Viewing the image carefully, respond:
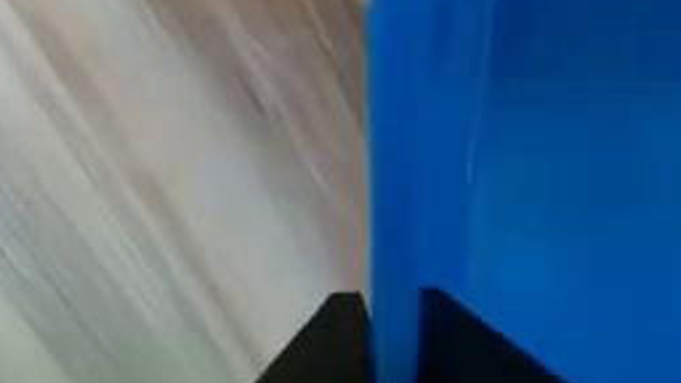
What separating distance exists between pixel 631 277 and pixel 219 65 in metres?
0.077

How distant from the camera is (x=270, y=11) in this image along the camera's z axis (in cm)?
13.1

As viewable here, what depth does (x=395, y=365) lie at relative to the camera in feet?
0.297

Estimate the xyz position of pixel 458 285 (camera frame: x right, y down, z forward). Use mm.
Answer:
(20, 16, 148)

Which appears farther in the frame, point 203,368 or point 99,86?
point 203,368

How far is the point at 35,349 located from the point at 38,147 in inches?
1.74

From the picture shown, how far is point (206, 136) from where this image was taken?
14.1 cm

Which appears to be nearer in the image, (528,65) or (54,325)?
(528,65)

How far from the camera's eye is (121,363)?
0.165 m

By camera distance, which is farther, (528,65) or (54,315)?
(54,315)

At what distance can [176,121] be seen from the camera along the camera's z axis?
14.0 centimetres

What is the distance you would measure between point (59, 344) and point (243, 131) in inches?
2.33

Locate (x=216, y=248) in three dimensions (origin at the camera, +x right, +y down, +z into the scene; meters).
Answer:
(-0.022, 0.010, 0.151)

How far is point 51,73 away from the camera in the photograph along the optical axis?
5.41 inches

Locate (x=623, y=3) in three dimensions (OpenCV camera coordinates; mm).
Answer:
(40, -27, 125)

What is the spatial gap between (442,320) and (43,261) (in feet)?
0.291

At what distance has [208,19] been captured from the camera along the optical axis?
0.132 metres

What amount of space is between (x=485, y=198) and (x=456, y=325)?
51 millimetres

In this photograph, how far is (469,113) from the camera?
0.133 metres

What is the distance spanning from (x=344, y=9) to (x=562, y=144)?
0.040 meters

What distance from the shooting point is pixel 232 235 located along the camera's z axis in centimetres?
15.0
